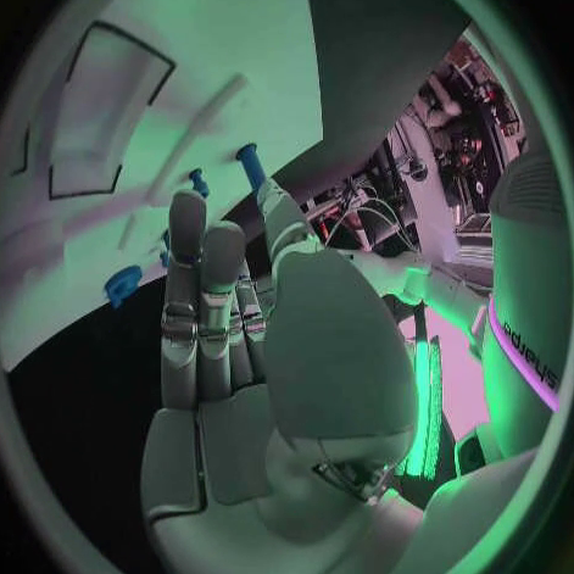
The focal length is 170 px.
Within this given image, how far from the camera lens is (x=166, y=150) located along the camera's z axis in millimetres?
76

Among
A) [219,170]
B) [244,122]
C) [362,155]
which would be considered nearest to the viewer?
[244,122]

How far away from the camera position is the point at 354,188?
1.05 m

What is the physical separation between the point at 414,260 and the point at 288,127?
0.47 meters

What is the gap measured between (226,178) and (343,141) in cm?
22.0

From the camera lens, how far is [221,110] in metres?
0.08

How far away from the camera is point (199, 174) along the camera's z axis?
0.370 feet

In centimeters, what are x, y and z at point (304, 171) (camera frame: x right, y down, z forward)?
(3.4, -18.1, 28.8)

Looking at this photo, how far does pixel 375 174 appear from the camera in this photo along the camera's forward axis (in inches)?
19.74

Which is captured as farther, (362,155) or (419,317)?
(419,317)

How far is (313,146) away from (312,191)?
0.30 m

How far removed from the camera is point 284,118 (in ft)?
0.40

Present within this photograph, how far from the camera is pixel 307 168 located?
28.6 centimetres

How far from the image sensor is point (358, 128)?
212mm

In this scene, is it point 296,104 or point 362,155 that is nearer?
point 296,104

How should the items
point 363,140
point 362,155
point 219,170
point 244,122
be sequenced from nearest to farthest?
1. point 244,122
2. point 219,170
3. point 363,140
4. point 362,155

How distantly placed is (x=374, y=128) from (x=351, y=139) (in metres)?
0.05

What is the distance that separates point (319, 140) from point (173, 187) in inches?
7.75

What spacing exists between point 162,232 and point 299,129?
18.6 centimetres

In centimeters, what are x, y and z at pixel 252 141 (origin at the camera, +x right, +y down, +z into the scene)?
(-3.2, -11.0, 12.9)

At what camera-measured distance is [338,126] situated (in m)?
0.18

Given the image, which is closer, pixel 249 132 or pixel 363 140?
pixel 249 132

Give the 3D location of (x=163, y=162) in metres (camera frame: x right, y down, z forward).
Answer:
(-0.087, -0.071, 0.083)
